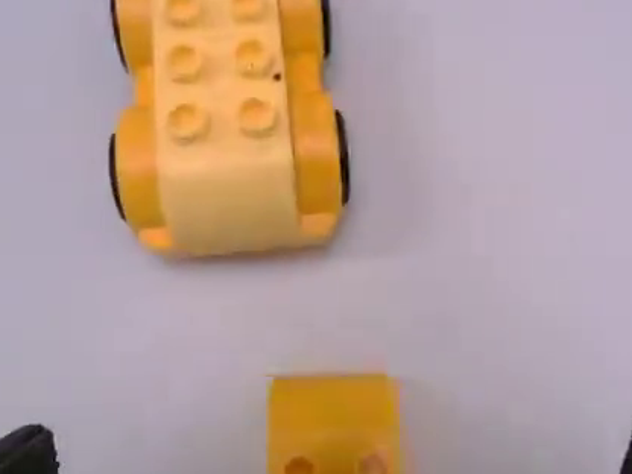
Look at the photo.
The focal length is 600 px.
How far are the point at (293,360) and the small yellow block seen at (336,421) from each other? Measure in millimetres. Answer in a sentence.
It's about 32 mm.
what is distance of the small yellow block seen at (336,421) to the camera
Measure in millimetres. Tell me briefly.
136 mm.
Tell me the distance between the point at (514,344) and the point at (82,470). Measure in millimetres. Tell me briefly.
121 mm
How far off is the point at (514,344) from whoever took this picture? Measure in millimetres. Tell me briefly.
Estimated at 167 mm.
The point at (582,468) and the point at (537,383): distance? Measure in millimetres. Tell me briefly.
approx 25 mm
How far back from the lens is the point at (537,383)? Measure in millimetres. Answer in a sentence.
Its depth is about 163 mm.
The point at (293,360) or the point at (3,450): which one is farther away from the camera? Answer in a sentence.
My answer is the point at (293,360).
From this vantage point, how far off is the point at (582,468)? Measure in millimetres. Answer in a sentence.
I'd estimate 157 mm.
